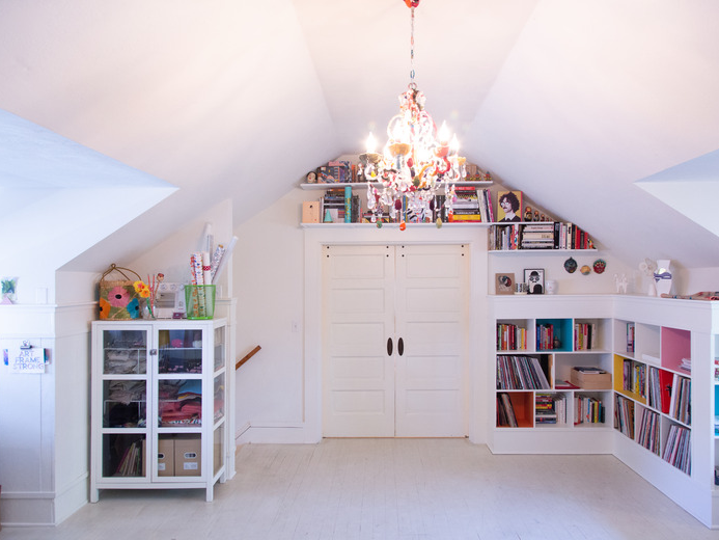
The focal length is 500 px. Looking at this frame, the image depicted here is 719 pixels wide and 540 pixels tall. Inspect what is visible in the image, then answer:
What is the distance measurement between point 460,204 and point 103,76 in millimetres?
3444

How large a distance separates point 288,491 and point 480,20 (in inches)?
130

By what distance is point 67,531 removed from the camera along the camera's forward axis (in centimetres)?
306

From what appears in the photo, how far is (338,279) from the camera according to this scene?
496 cm

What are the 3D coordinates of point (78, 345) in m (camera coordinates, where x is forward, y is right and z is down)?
(3.36, -1.87, 0.50)

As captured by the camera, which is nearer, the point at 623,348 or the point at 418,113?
the point at 418,113

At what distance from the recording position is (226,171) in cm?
339

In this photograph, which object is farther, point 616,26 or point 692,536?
point 692,536

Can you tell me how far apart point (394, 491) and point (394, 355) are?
1.49 metres

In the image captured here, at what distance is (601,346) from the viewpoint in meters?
4.67

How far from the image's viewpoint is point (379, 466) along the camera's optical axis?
13.7 feet

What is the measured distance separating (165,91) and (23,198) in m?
1.64

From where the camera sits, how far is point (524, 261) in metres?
4.75

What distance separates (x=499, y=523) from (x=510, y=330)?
1.81 meters

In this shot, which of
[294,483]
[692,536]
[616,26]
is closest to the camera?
[616,26]

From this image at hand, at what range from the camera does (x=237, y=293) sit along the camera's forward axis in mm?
4867

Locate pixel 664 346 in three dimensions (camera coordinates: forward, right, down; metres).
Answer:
(3.66, 2.25, 0.56)

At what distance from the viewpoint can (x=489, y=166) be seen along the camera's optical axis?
455 cm

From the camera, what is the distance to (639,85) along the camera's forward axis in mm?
2244

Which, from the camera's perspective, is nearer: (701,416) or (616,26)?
(616,26)

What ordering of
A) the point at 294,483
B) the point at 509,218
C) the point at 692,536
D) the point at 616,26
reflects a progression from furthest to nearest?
the point at 509,218 > the point at 294,483 > the point at 692,536 > the point at 616,26

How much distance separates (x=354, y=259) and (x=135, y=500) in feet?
8.86

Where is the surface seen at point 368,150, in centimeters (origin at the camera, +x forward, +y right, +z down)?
(228, 4, -54)
